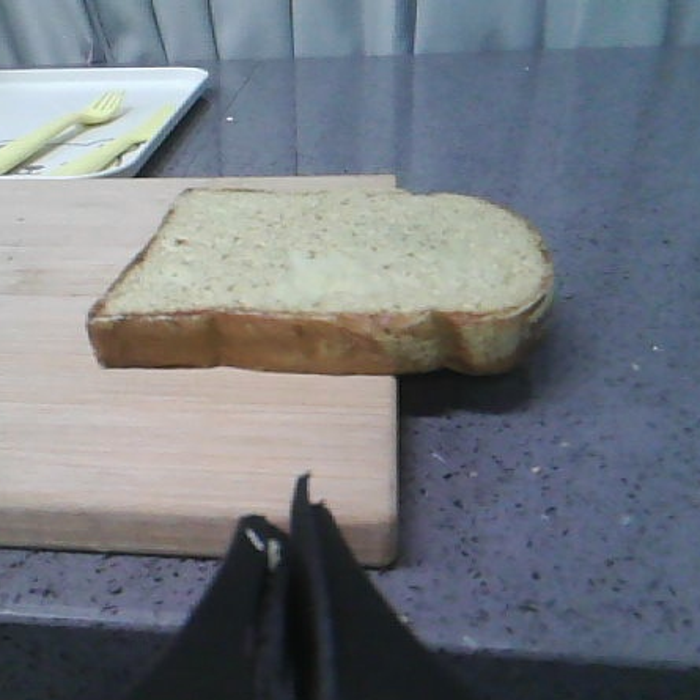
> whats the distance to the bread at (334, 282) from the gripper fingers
147 millimetres
